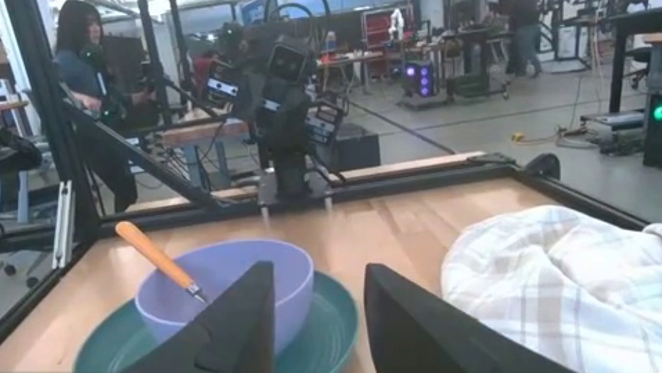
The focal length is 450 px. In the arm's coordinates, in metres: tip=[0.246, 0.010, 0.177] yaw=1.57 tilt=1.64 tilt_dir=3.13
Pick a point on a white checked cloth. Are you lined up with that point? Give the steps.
White checked cloth: at (601, 293)
Spot straight below the gripper: below the image
Offset right in the image ≈ 0.213 m
Offset up in the image ≈ 0.210 m
Image right, in the arm's axes = (cos(yaw), sin(yaw)) = (cos(1.57), sin(1.57)) = (0.001, 1.000)
Image up, in the arm's axes = (-sin(yaw), cos(yaw)) = (-1.000, 0.001)
Move = offset right × image right + offset up × image up = 0.213 × (0.001, 1.000) + 0.210 × (-1.000, 0.001) = (-0.210, 0.213) m
Goal = tip + move = (0.246, 0.010) + (-0.210, 0.213) = (0.036, 0.223) m
Length of the move = √((-0.210)² + 0.213²) = 0.299 m
Lined up (within 0.02 m)? 0.299 ≥ 0.02, so no
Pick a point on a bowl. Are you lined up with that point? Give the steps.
Bowl: at (216, 264)
Spot straight below the gripper: below the image
Offset right in the image ≈ -0.093 m
Offset up in the image ≈ 0.312 m
Image right, in the arm's axes = (cos(yaw), sin(yaw)) = (cos(1.57), sin(1.57)) = (0.001, 1.000)
Image up, in the arm's axes = (-sin(yaw), cos(yaw)) = (-1.000, 0.001)
Move = offset right × image right + offset up × image up = -0.093 × (0.001, 1.000) + 0.312 × (-1.000, 0.001) = (-0.312, -0.093) m
Goal = tip + move = (0.246, 0.010) + (-0.312, -0.093) = (-0.066, -0.083) m
Length of the move = √((-0.312)² + (-0.093)²) = 0.326 m
Lined up (within 0.02 m)? 0.326 ≥ 0.02, so no
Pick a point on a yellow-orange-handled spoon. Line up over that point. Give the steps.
Yellow-orange-handled spoon: at (130, 233)
Spot straight below the gripper: below the image
Offset right in the image ≈ -0.161 m
Offset up in the image ≈ 0.292 m
Image right, in the arm's axes = (cos(yaw), sin(yaw)) = (cos(1.57), sin(1.57)) = (0.001, 1.000)
Image up, in the arm's axes = (-sin(yaw), cos(yaw)) = (-1.000, 0.001)
Move = offset right × image right + offset up × image up = -0.161 × (0.001, 1.000) + 0.292 × (-1.000, 0.001) = (-0.292, -0.161) m
Goal = tip + move = (0.246, 0.010) + (-0.292, -0.161) = (-0.046, -0.151) m
Length of the move = √((-0.292)² + (-0.161)²) = 0.333 m
Already lined up (within 0.02 m)? 0.333 ≥ 0.02, so no
